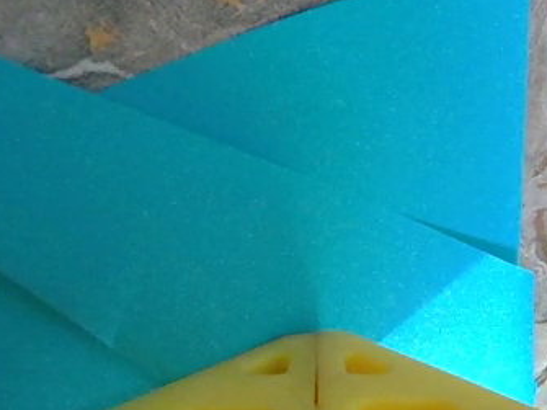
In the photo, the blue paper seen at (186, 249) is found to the left of the gripper.
